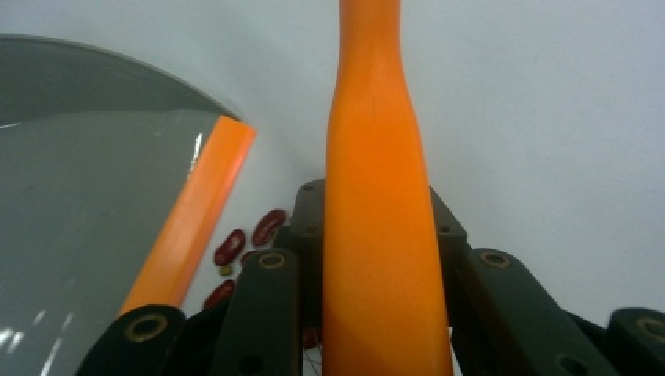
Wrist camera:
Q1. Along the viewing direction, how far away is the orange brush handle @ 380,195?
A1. 76 mm

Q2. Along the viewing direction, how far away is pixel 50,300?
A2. 127 mm

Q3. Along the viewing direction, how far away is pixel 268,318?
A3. 56 mm

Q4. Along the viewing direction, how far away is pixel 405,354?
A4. 62 mm

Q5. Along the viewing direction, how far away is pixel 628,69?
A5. 167 mm

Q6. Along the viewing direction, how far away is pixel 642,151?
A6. 150 mm

